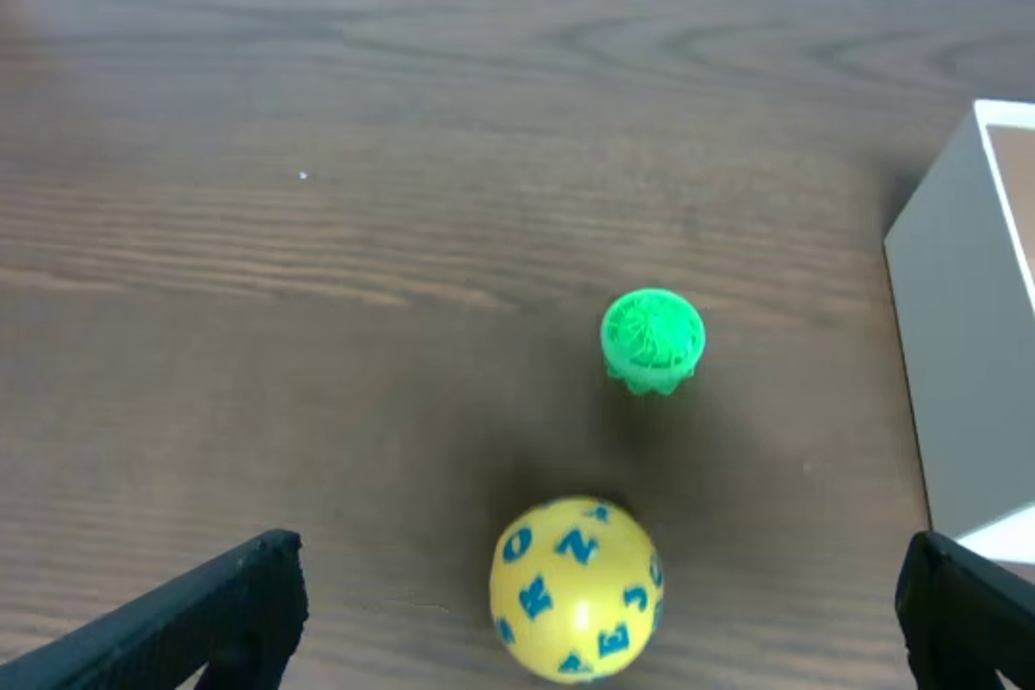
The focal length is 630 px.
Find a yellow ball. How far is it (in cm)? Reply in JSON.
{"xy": [577, 577], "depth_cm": 21.4}
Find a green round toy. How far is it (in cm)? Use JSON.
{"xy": [650, 324], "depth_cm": 31.1}
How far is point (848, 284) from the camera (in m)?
0.358
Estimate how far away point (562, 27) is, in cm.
47.1
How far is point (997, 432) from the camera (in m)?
0.242
